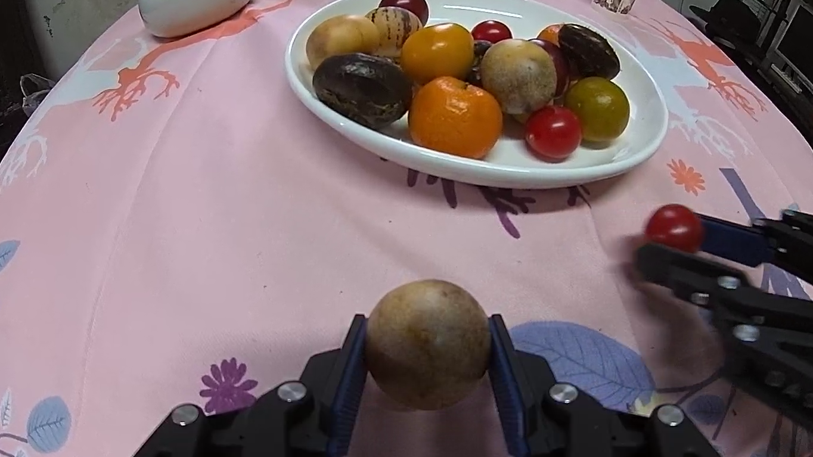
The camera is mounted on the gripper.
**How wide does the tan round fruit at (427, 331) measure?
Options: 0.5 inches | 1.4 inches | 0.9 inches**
1.4 inches

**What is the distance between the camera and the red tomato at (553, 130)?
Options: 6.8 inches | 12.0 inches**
6.8 inches

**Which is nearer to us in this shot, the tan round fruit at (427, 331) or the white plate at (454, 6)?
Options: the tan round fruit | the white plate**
the tan round fruit

